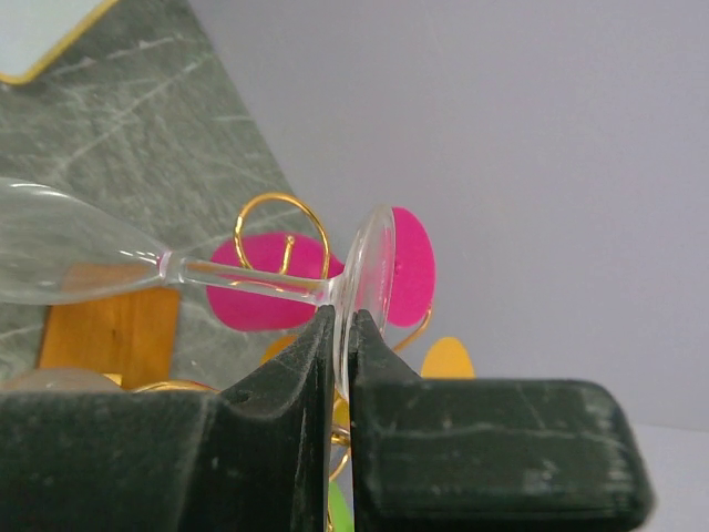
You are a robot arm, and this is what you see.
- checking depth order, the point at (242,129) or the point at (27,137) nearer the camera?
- Measured from the camera, the closer of the point at (242,129) and the point at (27,137) is the point at (27,137).
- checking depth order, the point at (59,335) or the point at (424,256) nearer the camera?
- Measured from the camera, the closer of the point at (59,335) and the point at (424,256) is the point at (424,256).
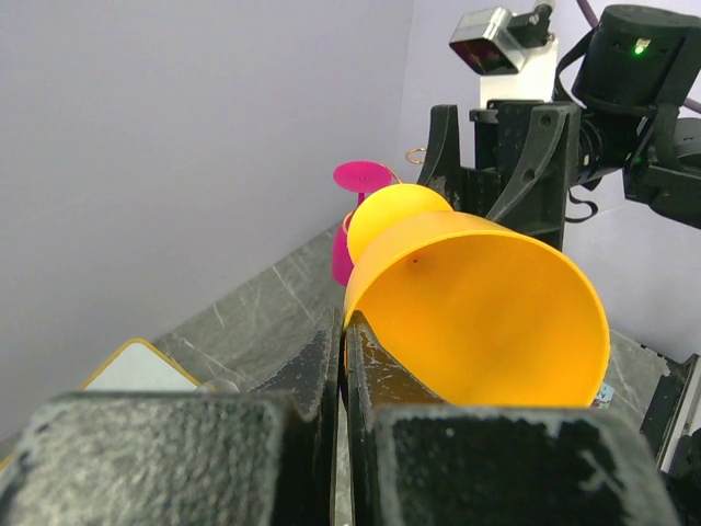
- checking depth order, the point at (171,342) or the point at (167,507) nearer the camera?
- Measured from the camera, the closer of the point at (171,342) and the point at (167,507) is the point at (167,507).
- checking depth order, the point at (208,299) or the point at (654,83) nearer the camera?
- Measured from the camera, the closer of the point at (208,299) and the point at (654,83) is the point at (654,83).
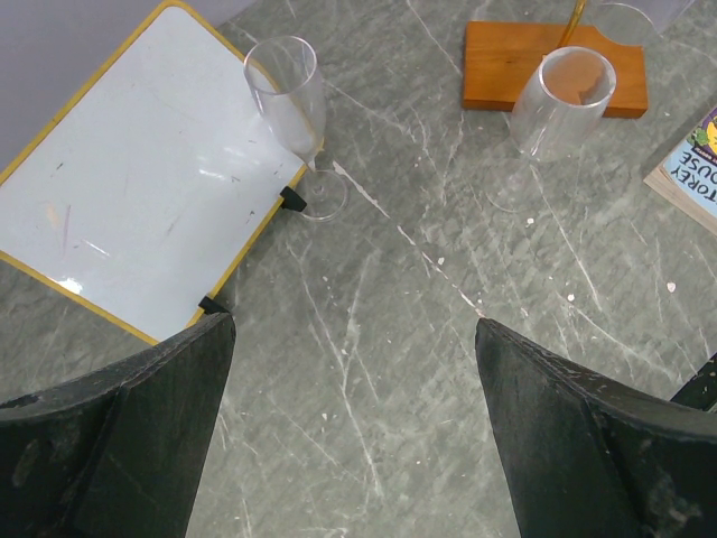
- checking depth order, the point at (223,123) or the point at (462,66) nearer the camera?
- Measured from the camera, the closer of the point at (223,123) and the point at (462,66) is the point at (223,123).
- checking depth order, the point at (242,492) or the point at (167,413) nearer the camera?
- Measured from the camera, the closer of the point at (242,492) and the point at (167,413) is the point at (167,413).
